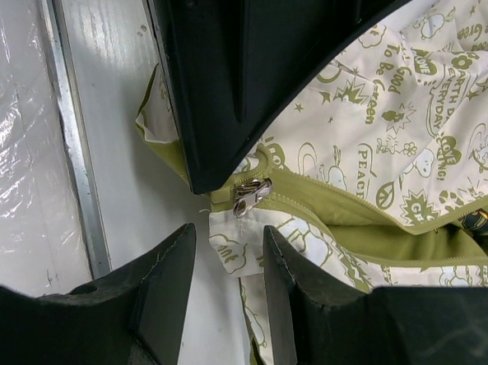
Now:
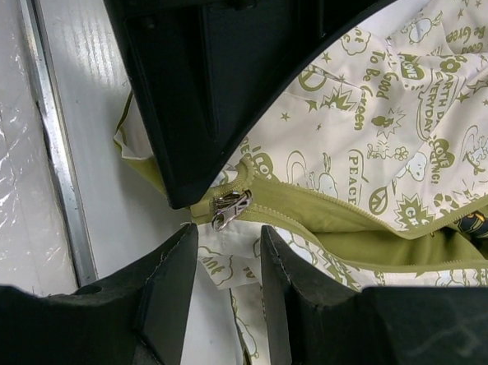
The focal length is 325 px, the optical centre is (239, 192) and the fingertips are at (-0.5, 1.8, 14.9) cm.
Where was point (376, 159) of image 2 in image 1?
[385, 154]
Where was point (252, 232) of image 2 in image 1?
[270, 220]
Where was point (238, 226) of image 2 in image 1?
[256, 214]
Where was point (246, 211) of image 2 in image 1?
[265, 199]
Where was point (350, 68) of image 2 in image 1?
[365, 61]
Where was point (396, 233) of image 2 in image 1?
[402, 228]
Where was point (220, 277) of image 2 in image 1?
[233, 266]
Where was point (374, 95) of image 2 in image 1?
[386, 89]
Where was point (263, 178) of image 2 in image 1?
[277, 169]
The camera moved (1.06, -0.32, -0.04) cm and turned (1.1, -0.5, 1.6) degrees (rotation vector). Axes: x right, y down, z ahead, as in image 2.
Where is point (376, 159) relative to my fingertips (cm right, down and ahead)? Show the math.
Match in image 1: (385, 154)
Lens distortion: small
Without the rotation = (385, 154) rotated by (-1.1, 0.5, -1.6) degrees = (387, 156)
Shift in x = 387 - 376 = 11 px
Pixels from centre = 387 - 239 = 148 px
Depth = (focal length * move right - pixels from centre * move ahead) / shift = (325 * 1.06 - 148 * (-0.04)) / 11 = (344.5 - (-5.92)) / 11 = 350.42 / 11 = 31.9 cm
Right of the camera = (x - centre x) * depth / focal length = (376 - 239) * 31.9 / 325 = 13.4 cm
Down from the camera = (y - centre y) * depth / focal length = (159 - 192) * 31.9 / 325 = -3.2 cm
From the fingertips = (right, down, depth) - fingertips = (13.4, -3.2, 31.9) - (-0.5, 1.8, 14.9) = (13.9, -5.0, 17.0) cm
Between the fingers? no
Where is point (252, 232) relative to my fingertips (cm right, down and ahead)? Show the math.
Match in image 1: (270, 220)
Lens distortion: small
Without the rotation = (270, 220) rotated by (-1.1, 0.5, -1.6) degrees = (274, 225)
Shift in x = 274 - 252 = 22 px
Pixels from centre = 274 - 239 = 35 px
Depth = (focal length * move right - pixels from centre * move ahead) / shift = (325 * 1.06 - 35 * (-0.04)) / 22 = (344.5 - (-1.4)) / 22 = 345.9 / 22 = 15.7 cm
Right of the camera = (x - centre x) * depth / focal length = (252 - 239) * 15.7 / 325 = 0.6 cm
Down from the camera = (y - centre y) * depth / focal length = (232 - 192) * 15.7 / 325 = 1.9 cm
From the fingertips = (right, down, depth) - fingertips = (0.6, 1.9, 15.7) - (-0.5, 1.8, 14.9) = (1.1, 0.1, 0.8) cm
Between the fingers? yes
